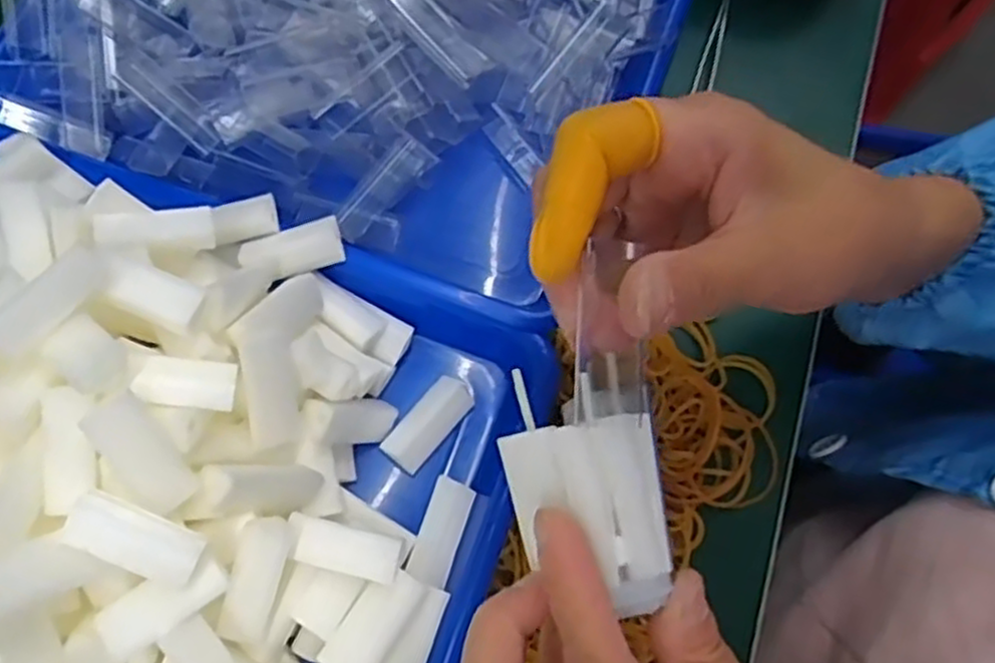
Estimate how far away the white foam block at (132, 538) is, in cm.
25.0
